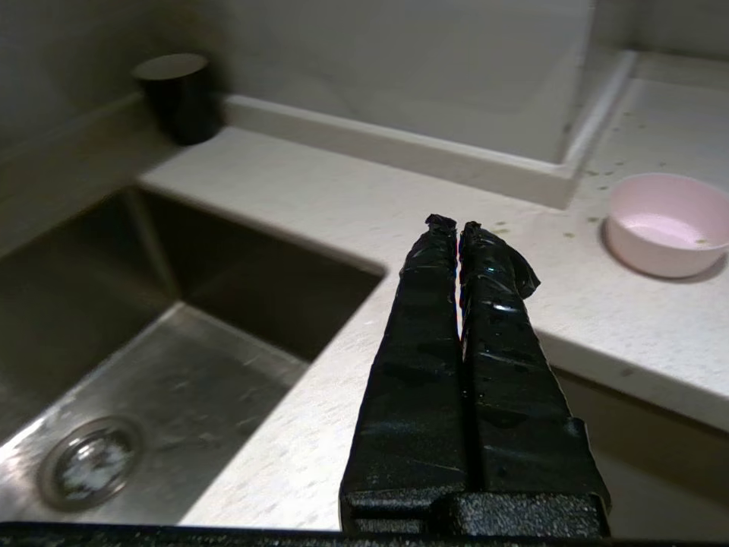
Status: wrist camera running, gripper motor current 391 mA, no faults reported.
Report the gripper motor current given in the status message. The gripper motor current is 391 mA.
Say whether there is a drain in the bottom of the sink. Yes, there is a round drain in the bottom of the sink.
Estimate the distance between the camera and the pink bowl located at [674, 224]. Use mm. Roughly is fine. 483
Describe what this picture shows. A black gripper reaches over a pale speckled countertop with a metal sink on the left, a dark cup in the back corner and a pink bowl on the right.
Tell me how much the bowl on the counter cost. I can't tell what the bowl cost from a photo.
How much extra depth does the black cup located at [175, 95] have over pixel [383, 235], in mm? Roughly is fine. 118
Where along the depth axis is the steel sink located at [108, 365], counting from the camera, in mm? Roughly is fine. 677
